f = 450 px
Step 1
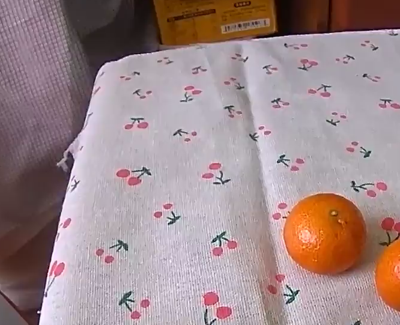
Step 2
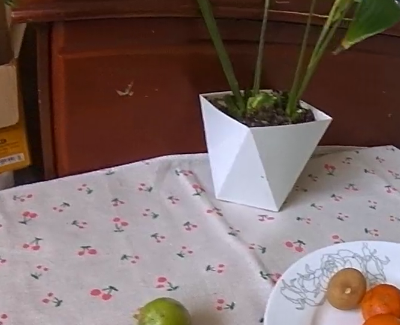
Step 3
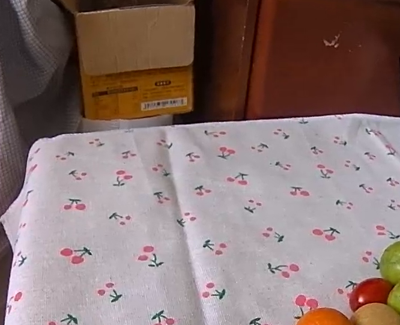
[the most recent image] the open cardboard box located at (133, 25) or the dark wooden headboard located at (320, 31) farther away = open cardboard box
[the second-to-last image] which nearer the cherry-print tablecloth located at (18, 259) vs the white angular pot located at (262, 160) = cherry-print tablecloth
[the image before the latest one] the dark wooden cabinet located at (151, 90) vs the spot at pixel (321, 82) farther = spot at pixel (321, 82)
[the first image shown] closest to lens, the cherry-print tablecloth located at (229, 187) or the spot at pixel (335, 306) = spot at pixel (335, 306)
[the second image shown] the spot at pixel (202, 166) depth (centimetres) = 44.5
